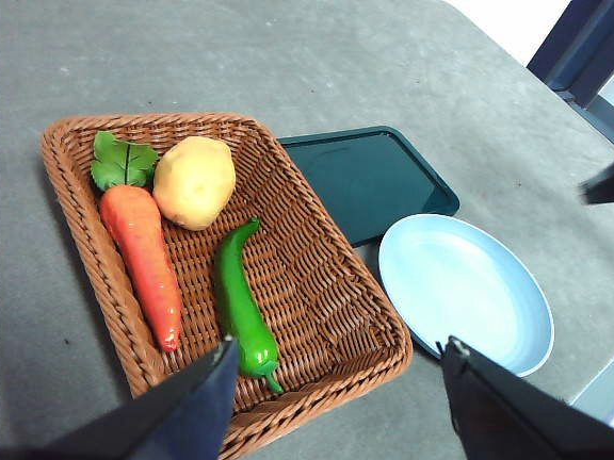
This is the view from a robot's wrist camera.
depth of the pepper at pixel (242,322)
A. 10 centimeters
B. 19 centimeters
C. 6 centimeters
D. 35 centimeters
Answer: D
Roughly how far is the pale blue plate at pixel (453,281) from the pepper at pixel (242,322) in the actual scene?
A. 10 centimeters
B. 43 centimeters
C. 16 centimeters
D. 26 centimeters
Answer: D
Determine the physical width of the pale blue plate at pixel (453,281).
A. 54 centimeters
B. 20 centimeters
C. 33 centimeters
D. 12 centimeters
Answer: B
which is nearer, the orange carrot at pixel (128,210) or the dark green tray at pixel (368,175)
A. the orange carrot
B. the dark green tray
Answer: A
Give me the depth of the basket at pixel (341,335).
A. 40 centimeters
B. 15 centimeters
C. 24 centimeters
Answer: A
